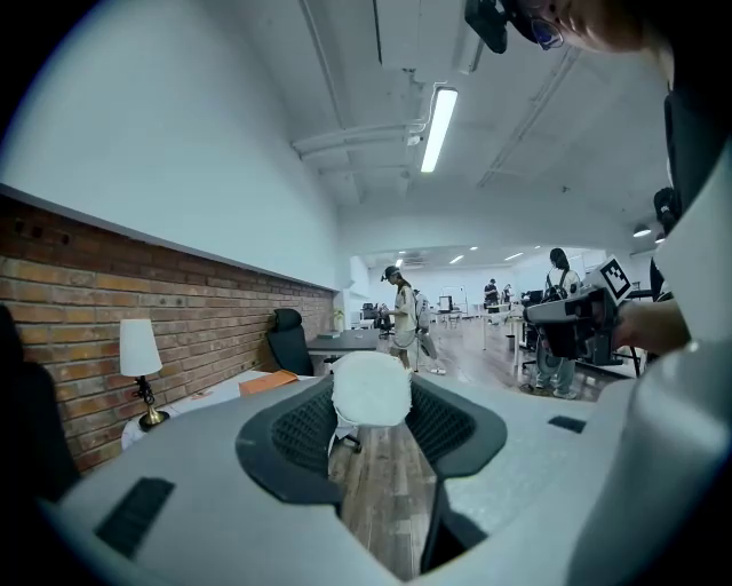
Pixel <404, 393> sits 0.3 ft from the camera.
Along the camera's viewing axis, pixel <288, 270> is 4.6 ft out.
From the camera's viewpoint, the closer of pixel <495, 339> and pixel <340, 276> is pixel <340, 276>.
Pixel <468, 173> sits 8.5 ft from the camera.
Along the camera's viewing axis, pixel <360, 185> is 9.3 ft out.
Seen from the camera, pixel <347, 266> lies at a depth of 10.3 ft.
